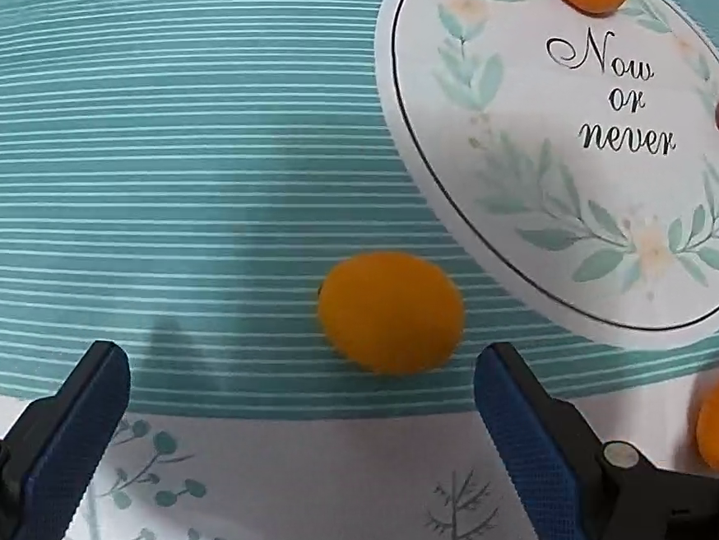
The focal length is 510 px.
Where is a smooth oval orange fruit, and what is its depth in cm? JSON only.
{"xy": [387, 309], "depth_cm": 11.6}
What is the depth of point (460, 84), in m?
0.174
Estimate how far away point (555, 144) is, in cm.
16.5
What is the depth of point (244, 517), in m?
0.120
